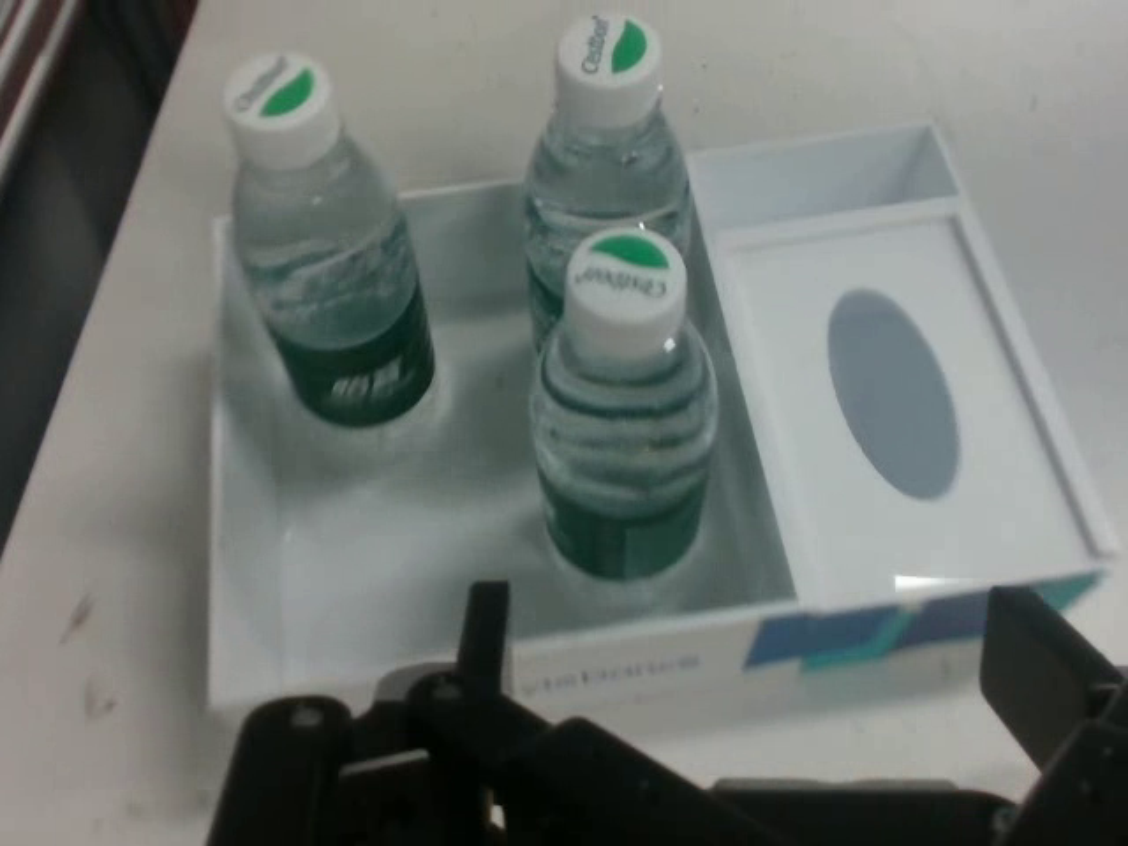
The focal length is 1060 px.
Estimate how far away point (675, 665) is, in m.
0.384
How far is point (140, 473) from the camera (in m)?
0.474
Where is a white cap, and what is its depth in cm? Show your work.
Location: (279, 106)
Edges: (265, 56), (297, 168)
Size in pixels = sqrt((297 - 265)^2 + (168 - 56)^2) = 116 px
Real size ≈ 3.4 cm
Distance = focal length * real size / size in pixels = 1060 * 3.4 / 116 = 31.1 cm
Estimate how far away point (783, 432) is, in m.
0.382
